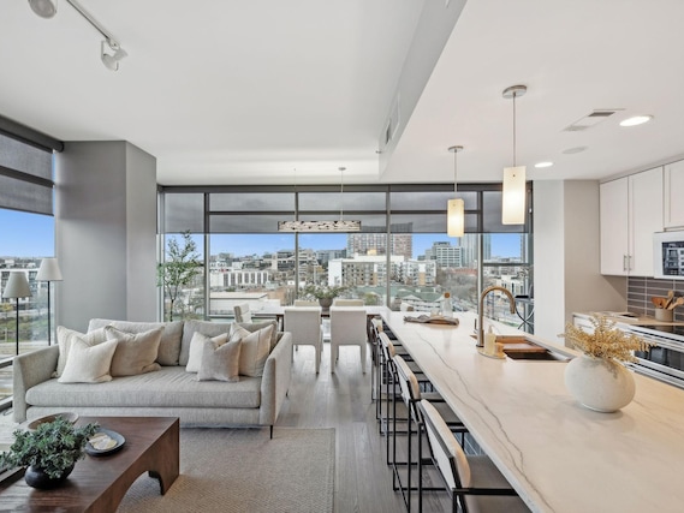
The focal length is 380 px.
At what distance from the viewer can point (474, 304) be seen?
6.51 meters

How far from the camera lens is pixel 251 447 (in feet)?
9.45

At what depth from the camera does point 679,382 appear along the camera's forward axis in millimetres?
3240

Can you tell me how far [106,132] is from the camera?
13.3ft

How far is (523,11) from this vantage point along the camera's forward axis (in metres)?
1.47

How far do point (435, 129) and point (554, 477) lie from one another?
93.7 inches

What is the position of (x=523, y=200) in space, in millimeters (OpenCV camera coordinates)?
(1086, -339, 2291)

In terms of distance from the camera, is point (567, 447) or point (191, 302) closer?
point (567, 447)

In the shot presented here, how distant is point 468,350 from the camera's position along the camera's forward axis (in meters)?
2.47

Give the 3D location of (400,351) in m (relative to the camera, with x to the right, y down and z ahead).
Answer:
(0.61, 0.98, 3.93)

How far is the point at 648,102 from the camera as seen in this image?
2.42 m

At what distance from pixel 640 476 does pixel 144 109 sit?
13.3 feet

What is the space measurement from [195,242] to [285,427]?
4399 millimetres

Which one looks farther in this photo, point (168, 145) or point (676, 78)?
point (168, 145)

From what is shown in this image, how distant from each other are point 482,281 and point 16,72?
20.7ft

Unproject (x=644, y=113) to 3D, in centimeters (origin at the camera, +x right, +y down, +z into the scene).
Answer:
(205, -97, 260)

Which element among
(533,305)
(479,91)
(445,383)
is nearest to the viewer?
(445,383)

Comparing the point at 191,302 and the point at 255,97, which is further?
the point at 191,302

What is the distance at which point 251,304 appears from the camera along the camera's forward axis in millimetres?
6612

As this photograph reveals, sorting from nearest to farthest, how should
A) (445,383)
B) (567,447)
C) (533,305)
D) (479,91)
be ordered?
1. (567,447)
2. (445,383)
3. (479,91)
4. (533,305)

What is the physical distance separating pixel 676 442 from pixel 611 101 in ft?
6.63

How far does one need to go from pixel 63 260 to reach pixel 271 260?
10.4 ft

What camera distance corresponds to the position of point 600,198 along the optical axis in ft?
15.8
